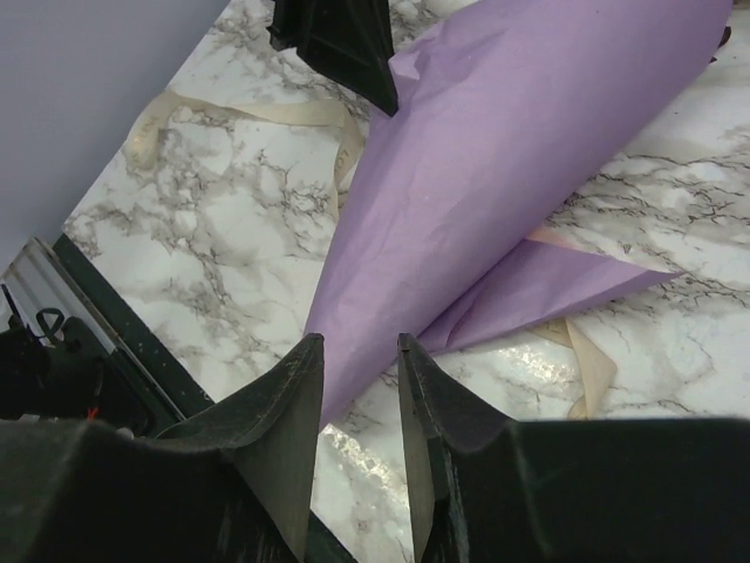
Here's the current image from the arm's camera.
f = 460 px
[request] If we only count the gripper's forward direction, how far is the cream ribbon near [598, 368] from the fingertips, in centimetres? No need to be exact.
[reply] 6 cm.
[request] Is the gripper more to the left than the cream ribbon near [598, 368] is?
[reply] Yes.
